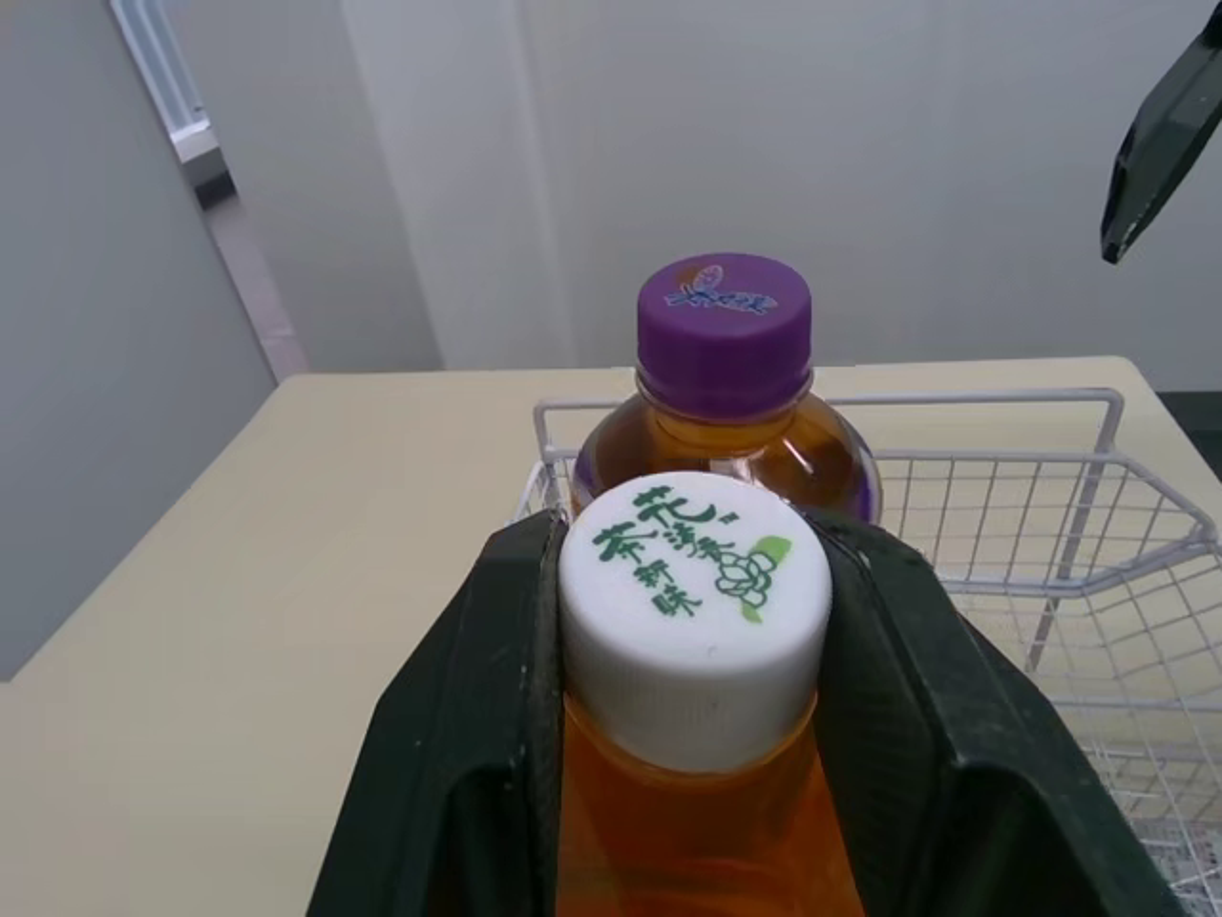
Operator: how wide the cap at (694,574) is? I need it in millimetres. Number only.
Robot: 28
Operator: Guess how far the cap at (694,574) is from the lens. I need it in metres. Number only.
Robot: 0.081
